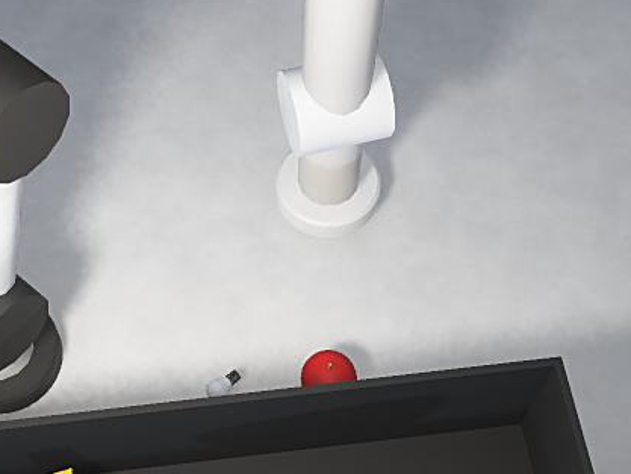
i need the depth for the surface at (459,77)
A rough figure will do. Spell it out.
Answer: One hundred forty-seven centimetres.
Farther one, the surface at (360,229) or the surface at (268,411)?
Answer: The surface at (360,229).
What's the range from the camera to the surface at (332,188)? A rough figure will do. Spell it out.
Answer: One hundred thirty centimetres.
